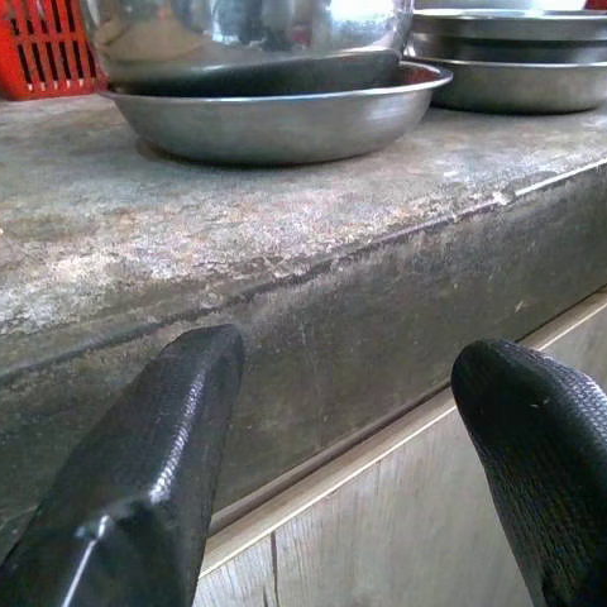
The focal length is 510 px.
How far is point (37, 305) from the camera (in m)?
0.121
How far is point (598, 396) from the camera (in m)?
0.070
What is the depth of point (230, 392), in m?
0.101
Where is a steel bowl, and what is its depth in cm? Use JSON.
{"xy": [162, 47], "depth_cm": 18.7}
